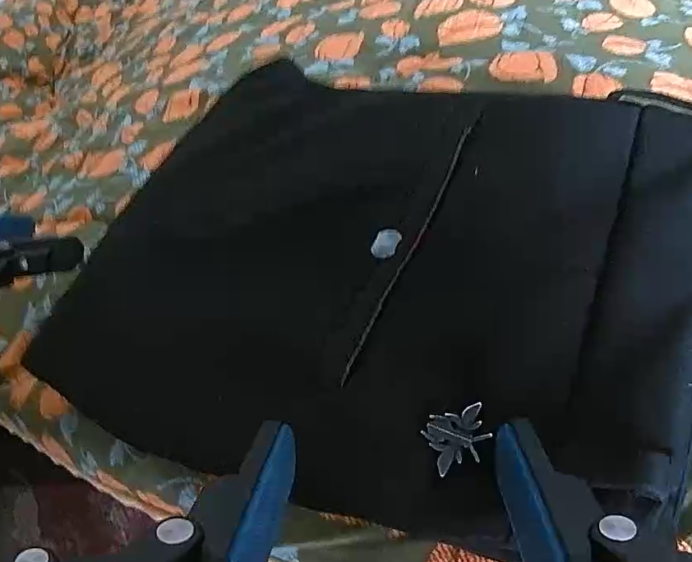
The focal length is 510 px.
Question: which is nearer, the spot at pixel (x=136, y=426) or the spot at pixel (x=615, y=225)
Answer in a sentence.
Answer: Weighing the spot at pixel (x=136, y=426) against the spot at pixel (x=615, y=225) for camera distance, the nearer is the spot at pixel (x=615, y=225).

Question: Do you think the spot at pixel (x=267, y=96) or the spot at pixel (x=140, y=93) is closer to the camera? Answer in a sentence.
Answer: Of the spot at pixel (x=140, y=93) and the spot at pixel (x=267, y=96), the one nearer the lens is the spot at pixel (x=267, y=96).

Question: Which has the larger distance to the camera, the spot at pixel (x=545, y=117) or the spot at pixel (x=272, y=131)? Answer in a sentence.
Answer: Measured from the camera, the farther of the spot at pixel (x=545, y=117) and the spot at pixel (x=272, y=131) is the spot at pixel (x=272, y=131).

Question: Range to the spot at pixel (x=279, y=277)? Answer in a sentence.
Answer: The range from the camera to the spot at pixel (x=279, y=277) is 19.1 cm.

